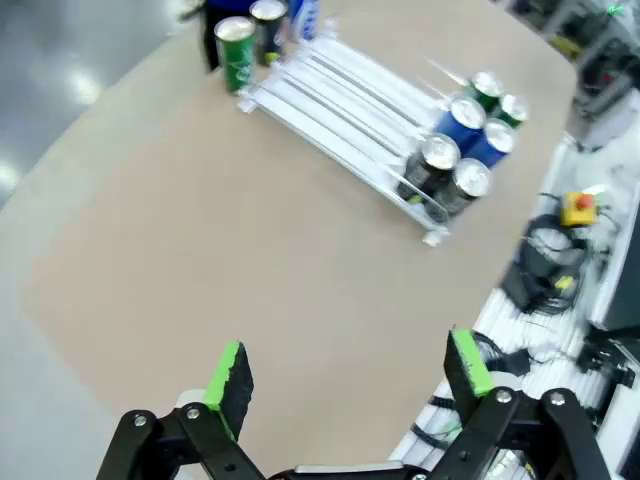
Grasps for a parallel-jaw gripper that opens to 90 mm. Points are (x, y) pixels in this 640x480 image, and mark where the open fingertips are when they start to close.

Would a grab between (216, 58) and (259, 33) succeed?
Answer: Yes

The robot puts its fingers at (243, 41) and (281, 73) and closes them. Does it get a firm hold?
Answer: No

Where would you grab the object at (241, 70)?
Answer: [[210, 46], [261, 40]]

